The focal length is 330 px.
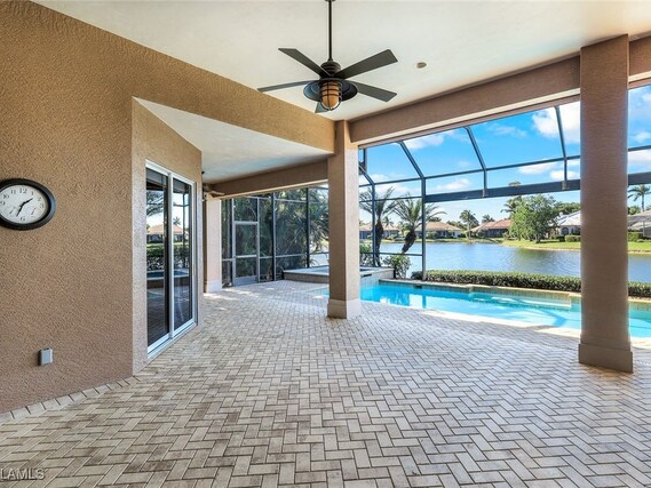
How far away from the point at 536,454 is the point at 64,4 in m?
5.04

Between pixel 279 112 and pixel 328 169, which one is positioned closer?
pixel 279 112

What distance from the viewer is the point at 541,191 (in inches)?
301

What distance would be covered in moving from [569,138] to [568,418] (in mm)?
7022

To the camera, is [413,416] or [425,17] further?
[425,17]

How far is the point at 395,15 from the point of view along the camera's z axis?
3.05 metres

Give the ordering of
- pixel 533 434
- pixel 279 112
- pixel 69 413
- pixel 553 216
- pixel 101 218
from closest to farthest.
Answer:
pixel 533 434, pixel 69 413, pixel 101 218, pixel 279 112, pixel 553 216

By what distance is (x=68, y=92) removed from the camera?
3.07 m

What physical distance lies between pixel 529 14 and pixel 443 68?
1.06m

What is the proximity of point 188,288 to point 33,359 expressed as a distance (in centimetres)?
246

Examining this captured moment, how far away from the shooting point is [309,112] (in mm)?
5459

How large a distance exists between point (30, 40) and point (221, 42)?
62.4 inches

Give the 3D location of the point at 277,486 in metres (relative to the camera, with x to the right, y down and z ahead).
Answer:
(-0.27, 1.38, 1.91)

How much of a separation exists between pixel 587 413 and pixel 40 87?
5.28 m

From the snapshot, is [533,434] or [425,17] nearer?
[533,434]

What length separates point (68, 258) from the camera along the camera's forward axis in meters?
3.07

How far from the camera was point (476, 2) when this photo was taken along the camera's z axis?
2898 millimetres

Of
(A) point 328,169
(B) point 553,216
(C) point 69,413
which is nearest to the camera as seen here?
(C) point 69,413

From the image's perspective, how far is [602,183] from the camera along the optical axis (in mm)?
3478

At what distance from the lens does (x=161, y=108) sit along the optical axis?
149 inches

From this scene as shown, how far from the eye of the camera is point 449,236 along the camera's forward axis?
11861 millimetres

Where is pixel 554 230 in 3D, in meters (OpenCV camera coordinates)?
(6.89, -0.41, 9.89)

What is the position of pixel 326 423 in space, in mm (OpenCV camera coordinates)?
(11, 1378, 2557)
